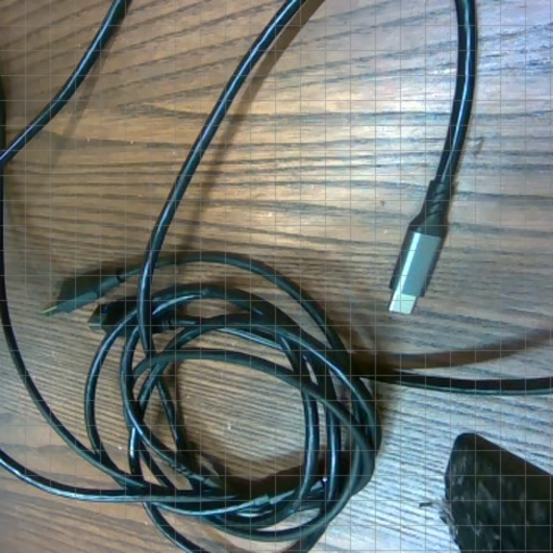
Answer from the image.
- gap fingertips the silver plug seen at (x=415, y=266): 4in.
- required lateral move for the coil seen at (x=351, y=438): Right.
